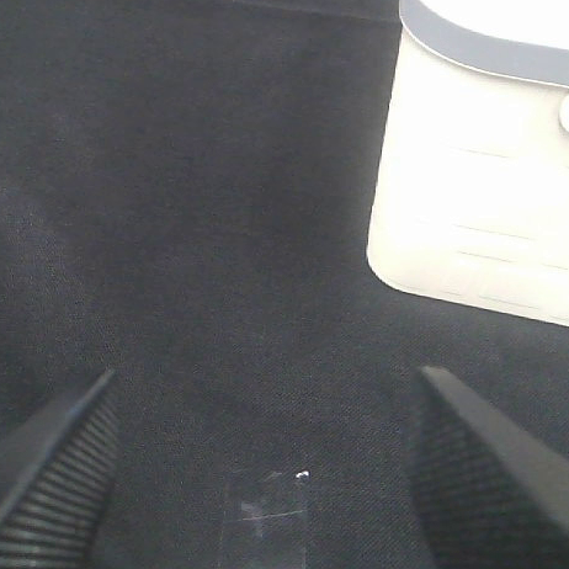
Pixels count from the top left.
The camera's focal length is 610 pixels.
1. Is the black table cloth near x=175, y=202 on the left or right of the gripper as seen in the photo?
Left.
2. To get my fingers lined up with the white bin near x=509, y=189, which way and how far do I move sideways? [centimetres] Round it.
14 centimeters to the right.
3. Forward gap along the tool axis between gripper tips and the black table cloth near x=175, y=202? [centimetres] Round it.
36 centimeters.
